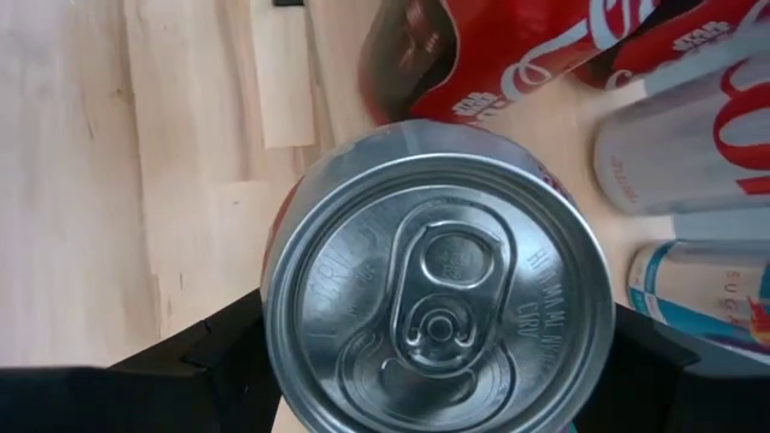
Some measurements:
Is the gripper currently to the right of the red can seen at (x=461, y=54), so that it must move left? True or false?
False
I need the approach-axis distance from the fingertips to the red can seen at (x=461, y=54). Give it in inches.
1.0
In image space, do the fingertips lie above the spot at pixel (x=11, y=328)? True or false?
True
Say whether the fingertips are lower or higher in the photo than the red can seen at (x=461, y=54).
Lower
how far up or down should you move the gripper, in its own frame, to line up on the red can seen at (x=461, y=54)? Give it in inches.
up: 2.4
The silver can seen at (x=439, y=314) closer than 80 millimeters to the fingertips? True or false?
True
